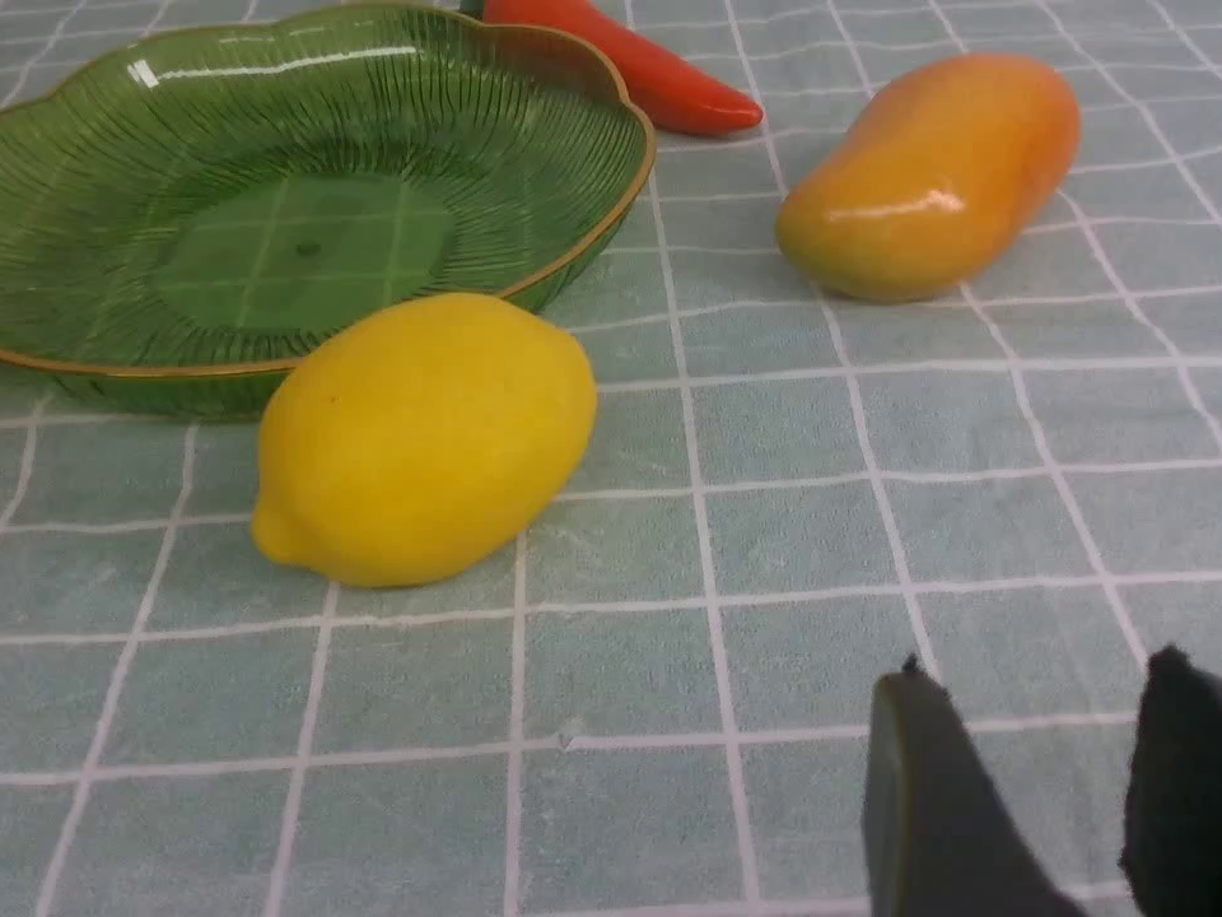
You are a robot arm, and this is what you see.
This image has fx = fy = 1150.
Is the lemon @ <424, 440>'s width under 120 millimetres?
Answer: yes
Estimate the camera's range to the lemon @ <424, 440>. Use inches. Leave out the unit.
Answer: 10.0
